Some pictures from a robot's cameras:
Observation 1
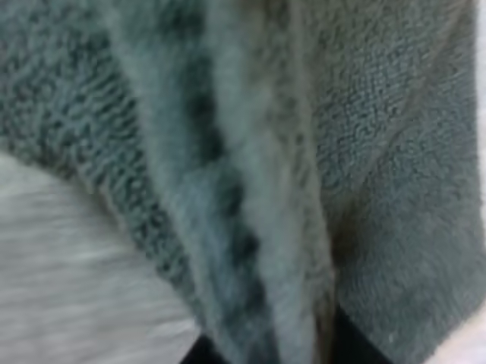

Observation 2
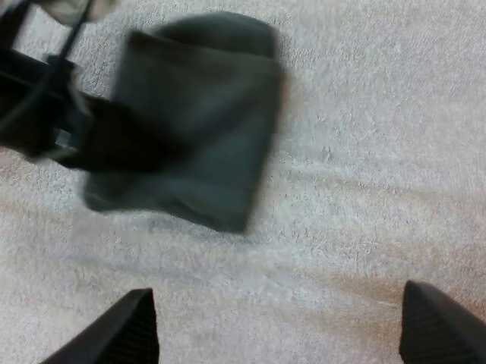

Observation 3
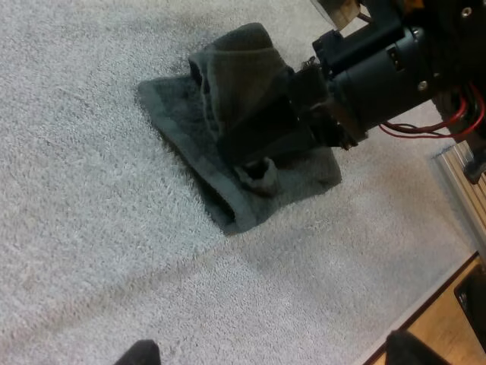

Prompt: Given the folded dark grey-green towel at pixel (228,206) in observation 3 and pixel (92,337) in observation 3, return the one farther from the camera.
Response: the folded dark grey-green towel at pixel (228,206) in observation 3

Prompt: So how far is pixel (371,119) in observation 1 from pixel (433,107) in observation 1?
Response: ~0.022 m

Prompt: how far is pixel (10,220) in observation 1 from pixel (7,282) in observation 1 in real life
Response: ~0.013 m

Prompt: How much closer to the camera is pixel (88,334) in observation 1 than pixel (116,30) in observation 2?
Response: 0.325 m

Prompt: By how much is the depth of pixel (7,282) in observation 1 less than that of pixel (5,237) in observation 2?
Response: 0.334 m

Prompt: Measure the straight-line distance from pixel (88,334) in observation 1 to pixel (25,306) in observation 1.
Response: ~0.016 m

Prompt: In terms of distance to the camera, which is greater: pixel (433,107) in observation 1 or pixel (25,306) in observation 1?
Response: pixel (433,107) in observation 1

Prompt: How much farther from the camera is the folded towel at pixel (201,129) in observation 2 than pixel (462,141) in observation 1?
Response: 0.244 m

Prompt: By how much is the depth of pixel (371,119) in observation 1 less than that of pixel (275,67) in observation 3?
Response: 0.264 m

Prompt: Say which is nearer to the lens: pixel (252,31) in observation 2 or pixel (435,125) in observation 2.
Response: pixel (435,125) in observation 2

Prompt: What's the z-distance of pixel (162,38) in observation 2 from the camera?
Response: ~0.403 m

